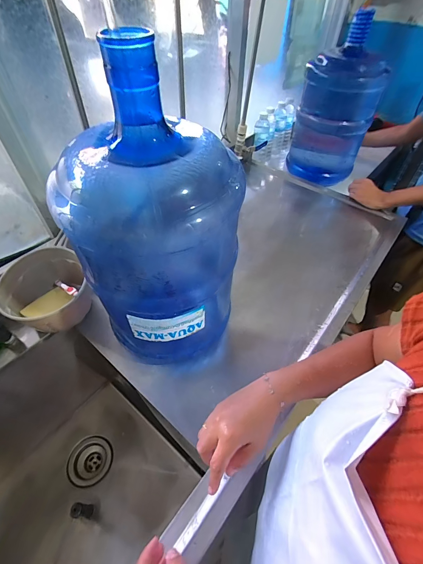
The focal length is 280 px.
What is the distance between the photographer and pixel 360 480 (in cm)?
22.3

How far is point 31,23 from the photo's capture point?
1.617ft

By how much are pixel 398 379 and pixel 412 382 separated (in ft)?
0.04

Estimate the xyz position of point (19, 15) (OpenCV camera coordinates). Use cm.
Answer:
(-32.9, -45.7, 47.9)

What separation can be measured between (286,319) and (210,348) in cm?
20.6

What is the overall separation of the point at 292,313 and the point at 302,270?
0.489 feet

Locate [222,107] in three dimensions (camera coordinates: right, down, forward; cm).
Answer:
(3.8, -57.9, 92.0)

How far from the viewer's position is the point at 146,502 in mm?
709

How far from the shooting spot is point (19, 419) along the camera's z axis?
763 mm

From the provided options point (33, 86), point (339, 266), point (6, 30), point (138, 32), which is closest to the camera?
point (138, 32)

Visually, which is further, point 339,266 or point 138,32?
point 339,266

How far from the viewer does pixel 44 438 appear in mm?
785

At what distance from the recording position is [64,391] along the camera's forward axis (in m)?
0.82

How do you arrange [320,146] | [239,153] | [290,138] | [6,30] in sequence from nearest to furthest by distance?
[6,30]
[239,153]
[320,146]
[290,138]

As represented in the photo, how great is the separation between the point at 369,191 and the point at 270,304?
0.55m

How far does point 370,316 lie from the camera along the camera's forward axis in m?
1.17

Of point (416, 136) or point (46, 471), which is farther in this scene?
point (416, 136)

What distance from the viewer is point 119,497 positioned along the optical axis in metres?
0.72

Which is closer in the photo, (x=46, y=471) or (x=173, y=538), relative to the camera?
(x=173, y=538)

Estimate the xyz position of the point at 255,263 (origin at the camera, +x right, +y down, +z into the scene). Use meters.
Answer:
(0.119, -0.049, 0.752)

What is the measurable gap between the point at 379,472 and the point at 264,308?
18.11 inches

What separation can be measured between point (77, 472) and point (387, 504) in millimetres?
809

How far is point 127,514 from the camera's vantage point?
0.70 m
